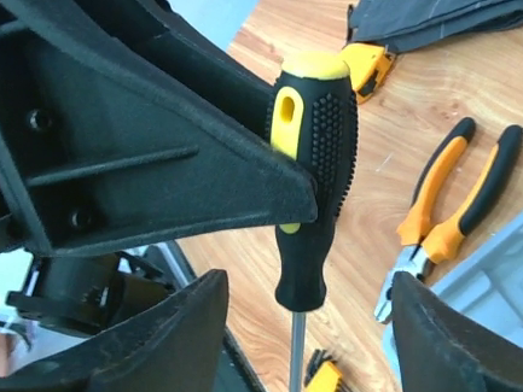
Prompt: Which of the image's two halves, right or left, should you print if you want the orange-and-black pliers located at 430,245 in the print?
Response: right

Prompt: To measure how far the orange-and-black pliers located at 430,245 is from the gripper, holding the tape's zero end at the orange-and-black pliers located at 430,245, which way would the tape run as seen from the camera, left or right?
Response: left

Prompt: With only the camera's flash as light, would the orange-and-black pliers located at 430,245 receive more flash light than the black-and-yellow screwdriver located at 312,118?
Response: no

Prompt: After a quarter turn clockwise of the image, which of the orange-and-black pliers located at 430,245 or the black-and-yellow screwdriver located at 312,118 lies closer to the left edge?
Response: the orange-and-black pliers

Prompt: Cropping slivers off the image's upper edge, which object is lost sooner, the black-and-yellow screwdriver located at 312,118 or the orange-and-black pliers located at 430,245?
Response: the black-and-yellow screwdriver

